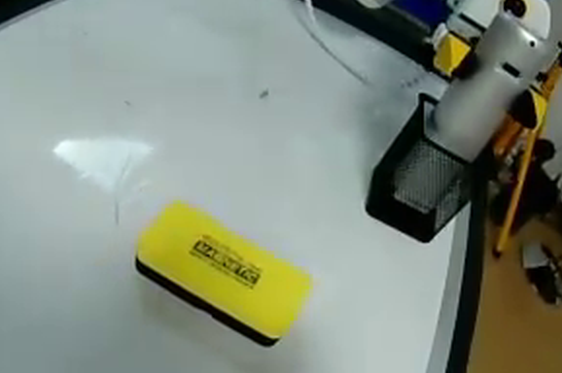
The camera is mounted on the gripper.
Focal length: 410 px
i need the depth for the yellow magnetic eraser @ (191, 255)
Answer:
Roughly 253 millimetres.
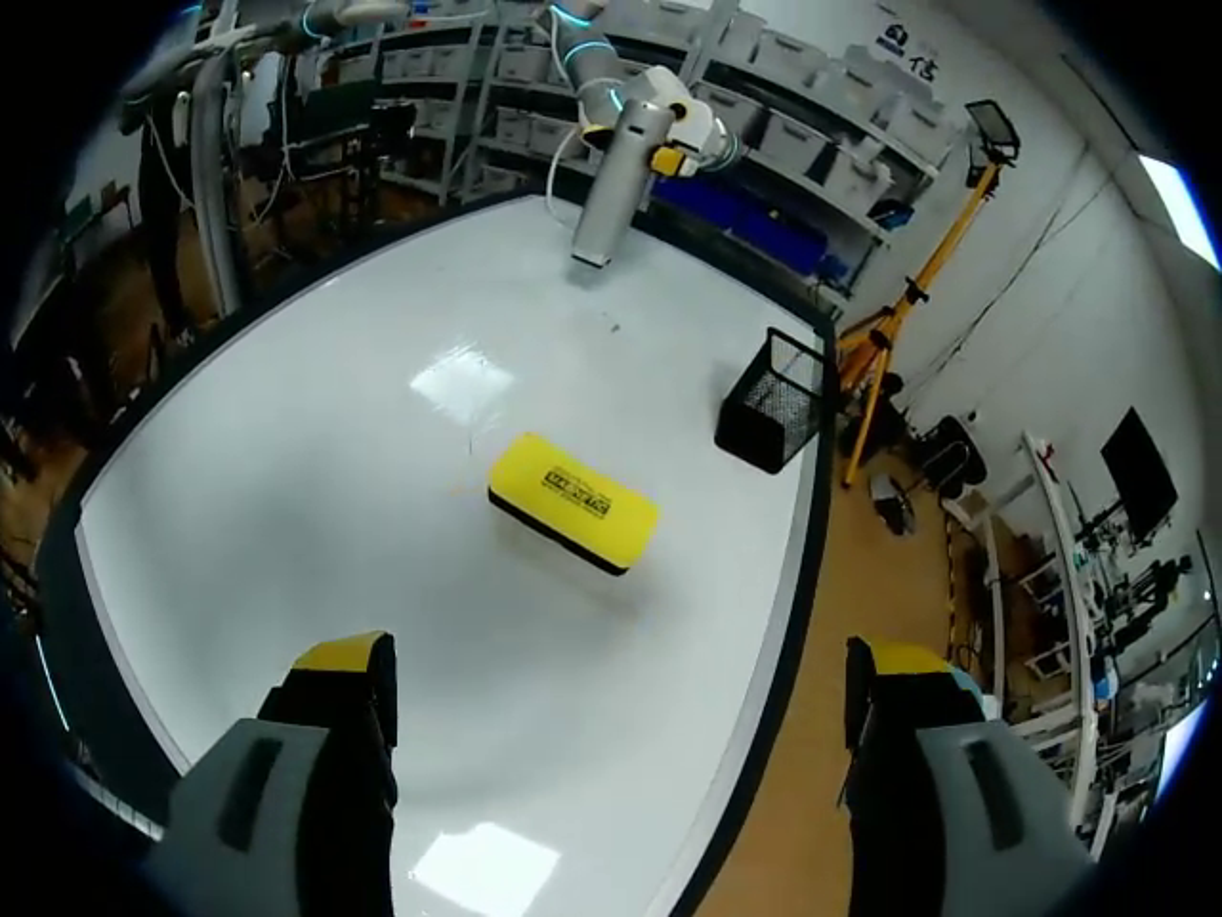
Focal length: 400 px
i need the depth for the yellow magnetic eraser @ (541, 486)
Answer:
Roughly 253 millimetres.
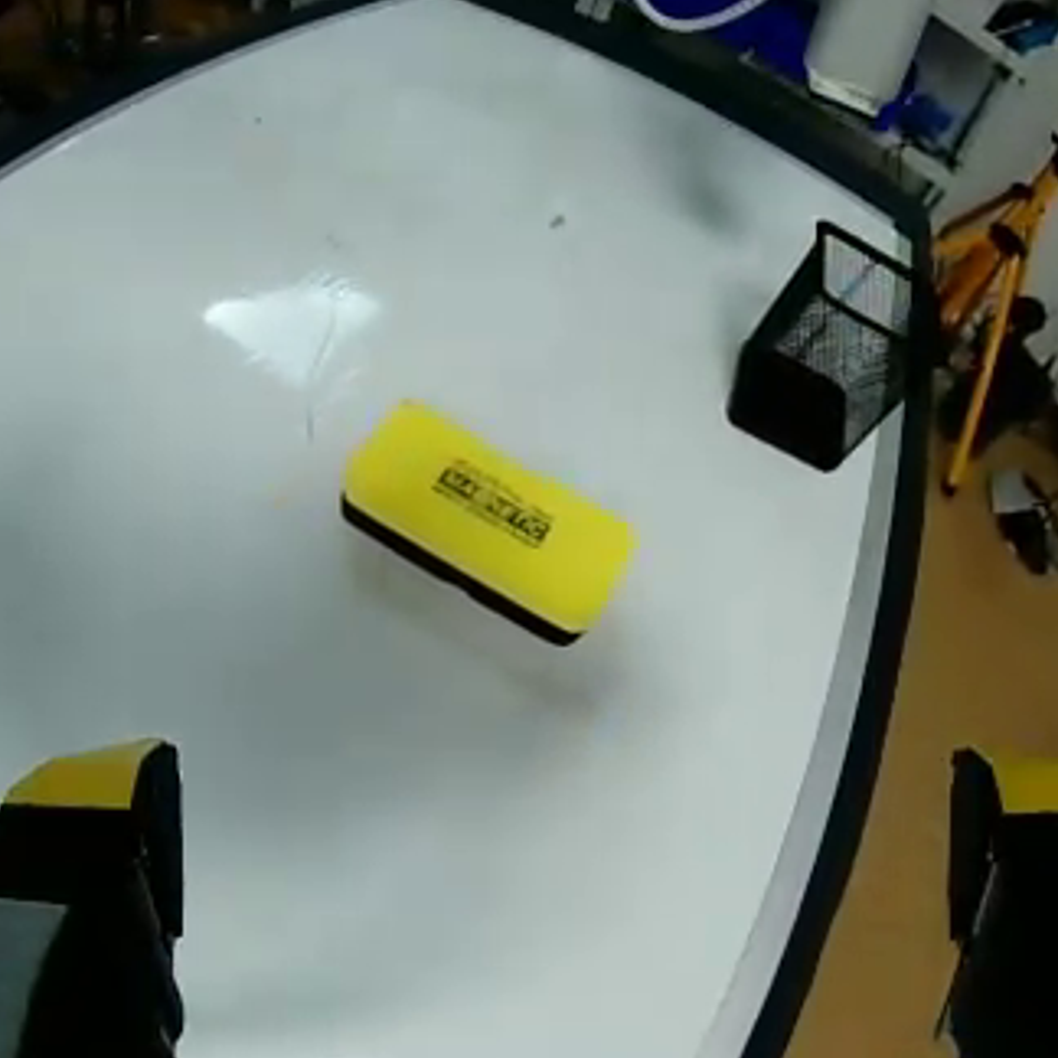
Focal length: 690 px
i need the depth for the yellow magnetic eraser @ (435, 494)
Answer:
Roughly 253 millimetres.
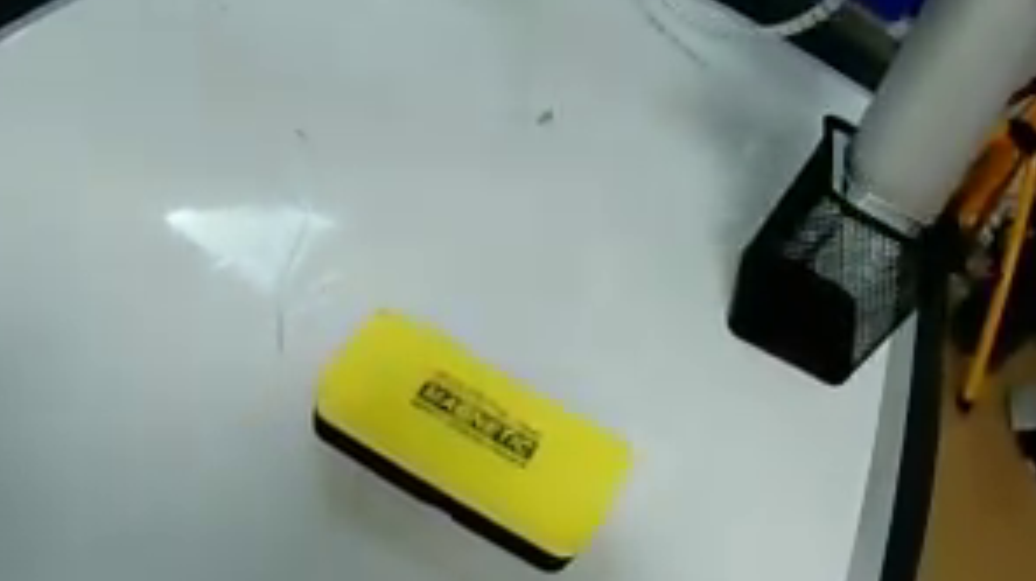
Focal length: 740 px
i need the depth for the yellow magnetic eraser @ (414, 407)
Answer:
Roughly 253 millimetres.
